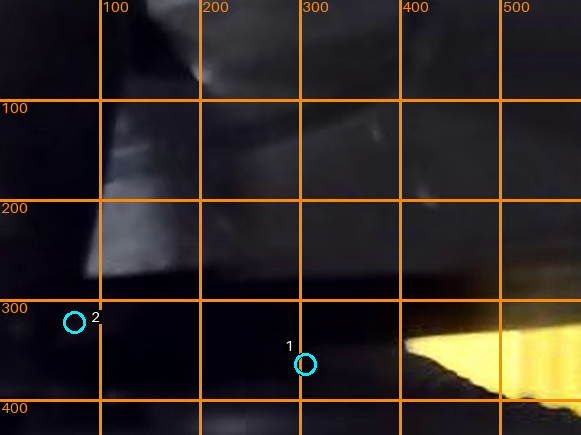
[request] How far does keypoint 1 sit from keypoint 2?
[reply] Close to 2.8 cm.
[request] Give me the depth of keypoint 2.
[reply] 6.9 cm, roughly.
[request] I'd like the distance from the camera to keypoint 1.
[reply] It's roughly 7.0 cm from the lens.
